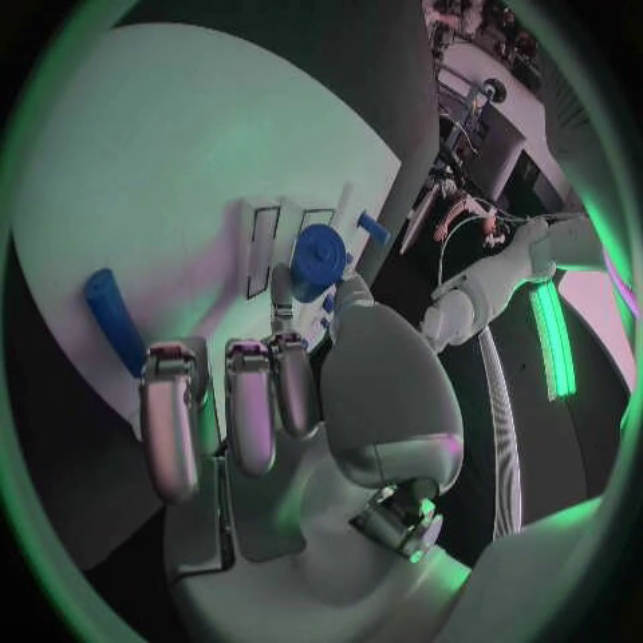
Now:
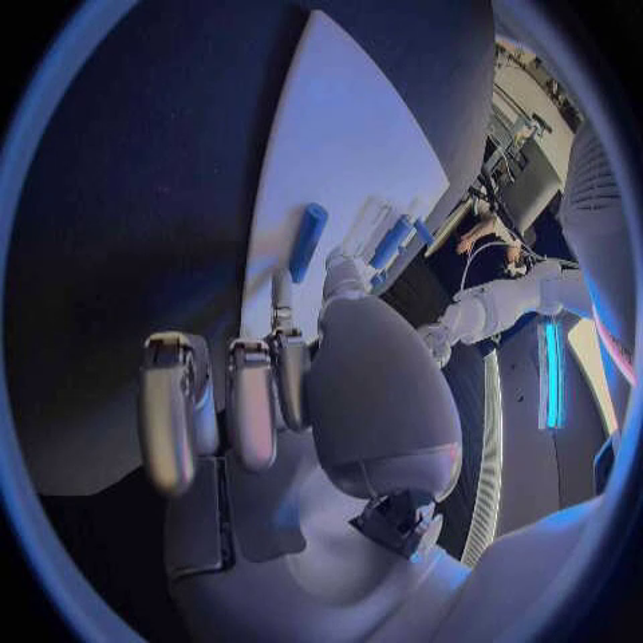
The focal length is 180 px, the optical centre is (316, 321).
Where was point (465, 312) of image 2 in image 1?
[448, 312]
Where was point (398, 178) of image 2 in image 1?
[286, 158]
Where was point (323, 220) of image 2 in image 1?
[105, 293]
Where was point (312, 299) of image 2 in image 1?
hidden
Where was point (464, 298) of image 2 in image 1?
[444, 293]
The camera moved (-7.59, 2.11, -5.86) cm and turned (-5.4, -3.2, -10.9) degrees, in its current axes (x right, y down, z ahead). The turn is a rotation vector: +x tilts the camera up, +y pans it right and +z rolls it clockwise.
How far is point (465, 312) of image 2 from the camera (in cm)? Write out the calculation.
Same point in image 1: (448, 312)
Lens distortion: too large to triangulate
Depth: about 34.1 cm
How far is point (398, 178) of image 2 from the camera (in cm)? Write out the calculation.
Same point in image 1: (286, 158)
Lens distortion: too large to triangulate
Depth: about 14.2 cm
